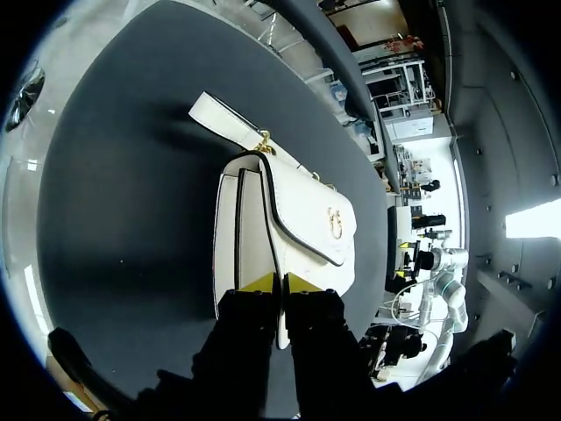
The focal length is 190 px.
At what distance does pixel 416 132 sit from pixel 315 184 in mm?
5708

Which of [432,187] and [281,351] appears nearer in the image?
[281,351]

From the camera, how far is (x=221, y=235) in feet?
0.43

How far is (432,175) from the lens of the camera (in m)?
3.98

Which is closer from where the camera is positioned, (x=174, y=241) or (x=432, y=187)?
(x=174, y=241)

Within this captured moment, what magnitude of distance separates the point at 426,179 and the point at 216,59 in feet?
19.43

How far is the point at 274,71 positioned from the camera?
0.23 m

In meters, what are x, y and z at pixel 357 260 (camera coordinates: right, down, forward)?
(0.198, 0.134, 0.436)

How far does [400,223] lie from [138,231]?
195.3 centimetres

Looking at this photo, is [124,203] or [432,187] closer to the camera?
[124,203]

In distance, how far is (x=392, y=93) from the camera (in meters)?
2.86

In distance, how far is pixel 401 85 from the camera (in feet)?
8.47

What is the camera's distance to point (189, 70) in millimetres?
130

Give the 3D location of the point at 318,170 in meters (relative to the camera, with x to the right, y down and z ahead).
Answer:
(0.065, -0.064, 0.305)

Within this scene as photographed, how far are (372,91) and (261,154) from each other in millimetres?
4304

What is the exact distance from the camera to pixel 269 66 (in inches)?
8.89

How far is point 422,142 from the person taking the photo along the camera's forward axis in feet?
13.13
